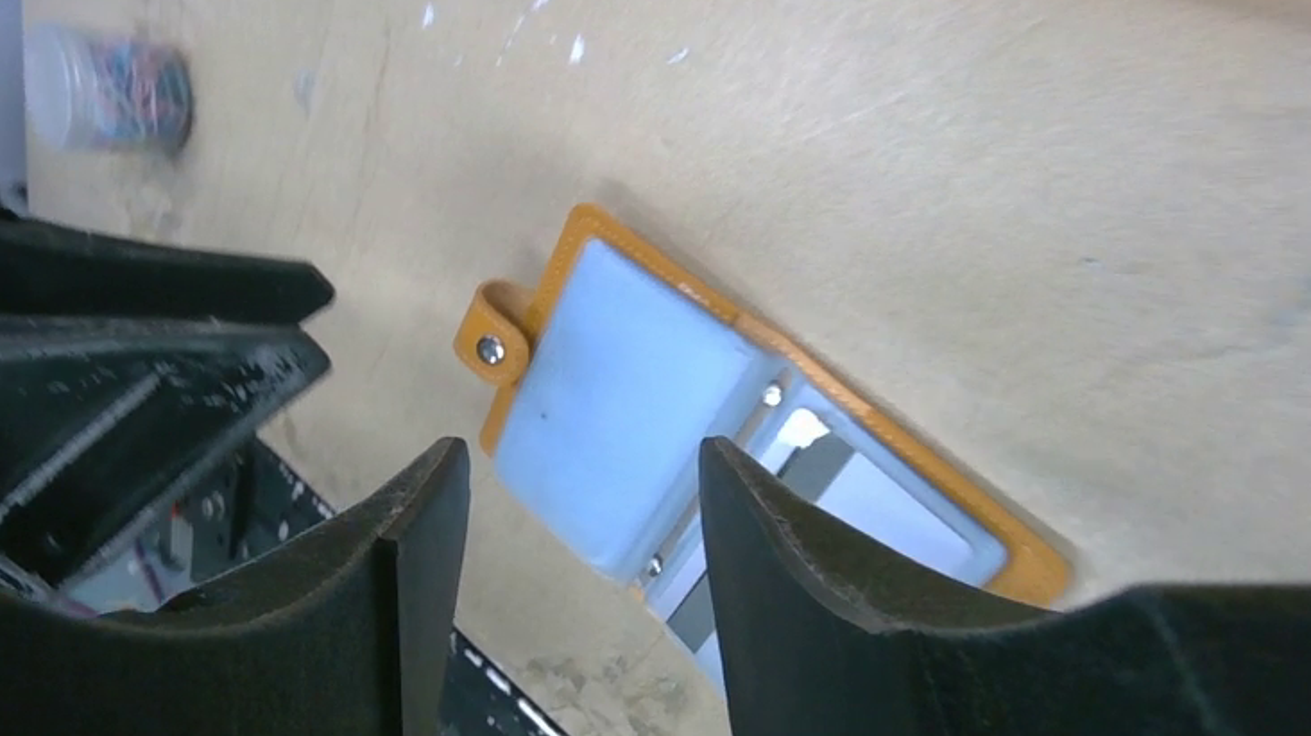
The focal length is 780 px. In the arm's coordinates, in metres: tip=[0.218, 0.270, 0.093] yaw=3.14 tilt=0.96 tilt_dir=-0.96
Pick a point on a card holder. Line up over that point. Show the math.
Card holder: pixel (631, 368)
Spot straight below the gripper: (764, 393)
Error right in the picture ≈ -0.038 m
Error up in the picture ≈ 0.004 m
Picture right, in the arm's axes = (cos(yaw), sin(yaw)) = (cos(3.14), sin(3.14)) = (-1.000, 0.002)
Picture up, in the arm's axes = (-sin(yaw), cos(yaw)) = (-0.002, -1.000)
Move = error right × picture right + error up × picture up = -0.038 × (-1.000, 0.002) + 0.004 × (-0.002, -1.000) = (0.038, -0.004) m
Target = tip + move = (0.218, 0.270) + (0.038, -0.004) = (0.256, 0.266) m
Distance to move = √(0.038² + (-0.004)²) = 0.038 m
Lined up before moving (within 0.02 m)? 0.038 ≥ 0.02, so no
